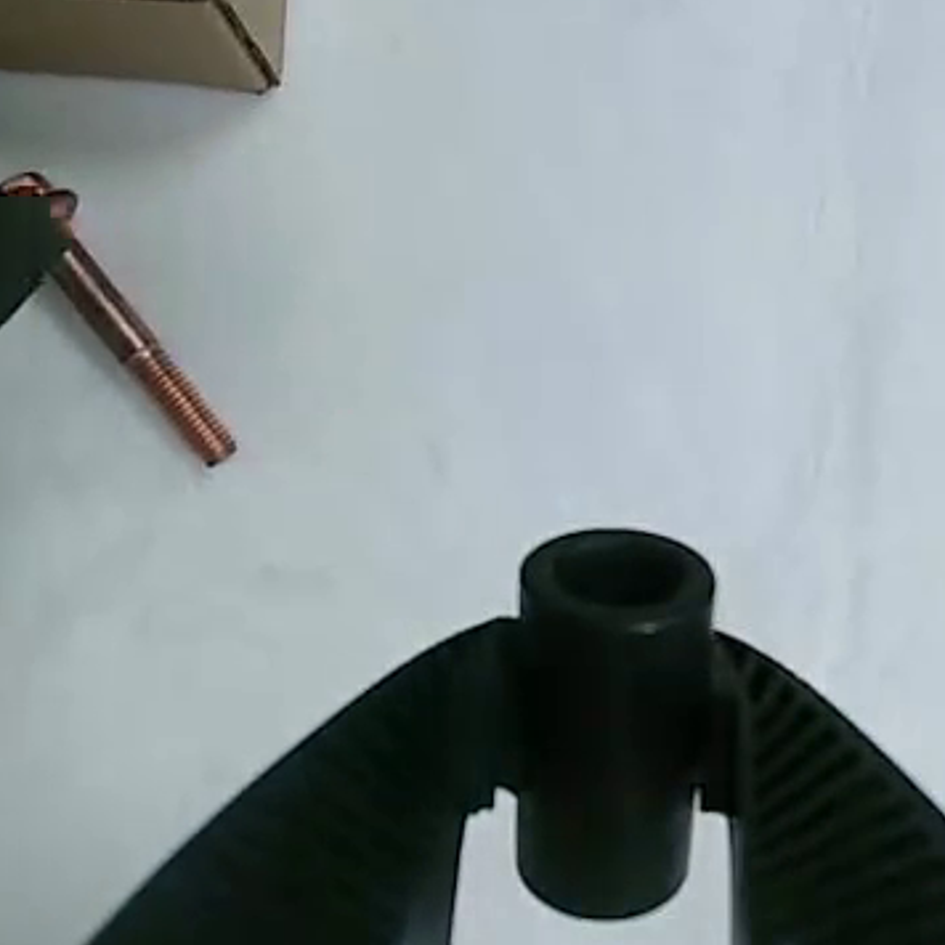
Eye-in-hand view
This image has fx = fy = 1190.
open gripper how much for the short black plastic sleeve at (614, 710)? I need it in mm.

20mm wide.

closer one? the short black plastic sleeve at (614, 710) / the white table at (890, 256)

That's the short black plastic sleeve.

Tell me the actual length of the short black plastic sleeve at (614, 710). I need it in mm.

42mm end to end.

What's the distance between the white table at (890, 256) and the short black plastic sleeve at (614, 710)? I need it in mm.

Best guess: 189mm.

